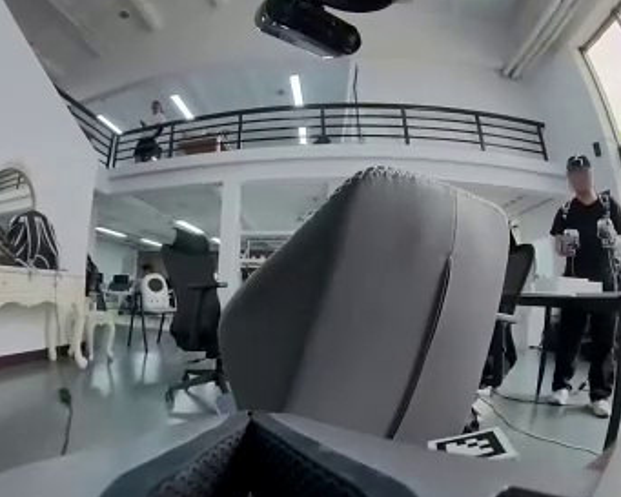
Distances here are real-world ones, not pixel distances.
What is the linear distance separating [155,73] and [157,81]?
5.45 inches

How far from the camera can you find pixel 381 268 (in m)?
0.247

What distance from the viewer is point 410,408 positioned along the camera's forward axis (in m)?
0.296

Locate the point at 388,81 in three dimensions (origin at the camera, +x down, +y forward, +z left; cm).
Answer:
(-231.8, 364.3, -116.1)

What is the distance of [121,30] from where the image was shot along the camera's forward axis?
9.975 feet

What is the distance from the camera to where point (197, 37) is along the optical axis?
3.328 meters

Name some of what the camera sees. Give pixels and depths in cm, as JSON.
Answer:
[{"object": "white dresser", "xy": [10, 288], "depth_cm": 88.4}, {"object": "black office chair", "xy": [193, 317], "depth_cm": 126.1}]

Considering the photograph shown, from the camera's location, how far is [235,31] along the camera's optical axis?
335.4 centimetres

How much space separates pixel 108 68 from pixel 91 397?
16.069 ft

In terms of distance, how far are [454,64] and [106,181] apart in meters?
5.357

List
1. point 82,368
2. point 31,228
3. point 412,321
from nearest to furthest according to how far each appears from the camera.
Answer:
point 412,321 → point 31,228 → point 82,368

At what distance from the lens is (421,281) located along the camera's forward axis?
27.0cm

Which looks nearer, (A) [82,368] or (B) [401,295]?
(B) [401,295]

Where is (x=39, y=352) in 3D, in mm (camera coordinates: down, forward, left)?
(689, 1196, 1781)

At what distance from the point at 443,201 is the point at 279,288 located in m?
0.182

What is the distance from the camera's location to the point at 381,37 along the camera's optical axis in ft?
11.444

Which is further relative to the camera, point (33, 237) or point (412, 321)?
point (33, 237)

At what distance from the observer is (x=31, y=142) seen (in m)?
1.218
